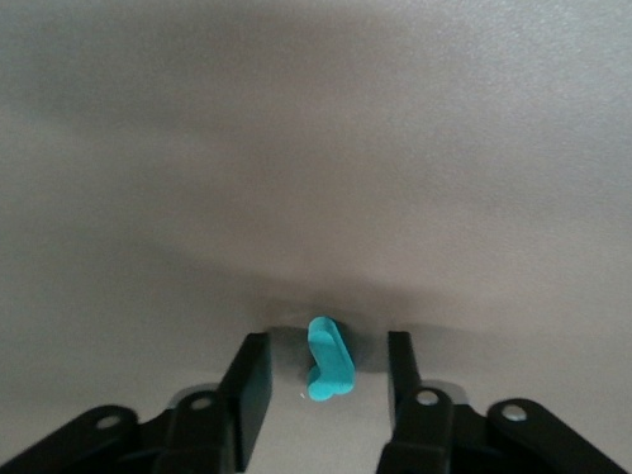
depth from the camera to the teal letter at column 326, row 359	162 millimetres.
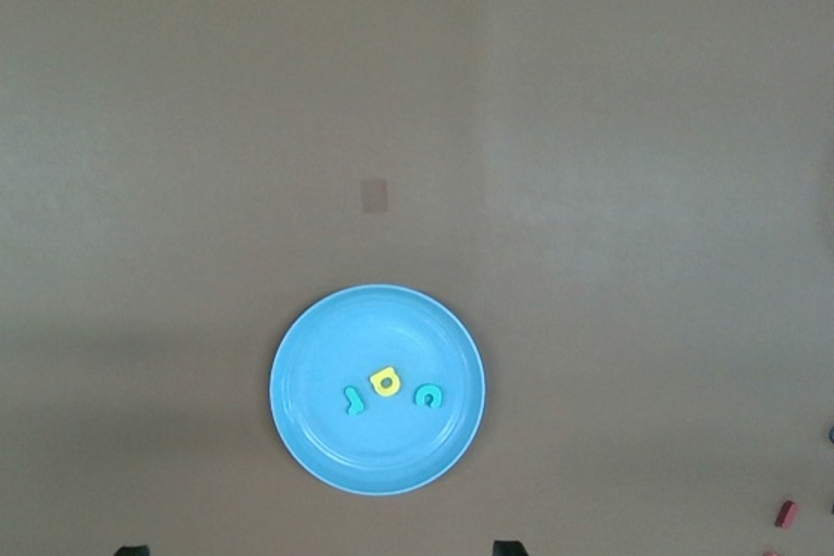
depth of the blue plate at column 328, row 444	556 millimetres.
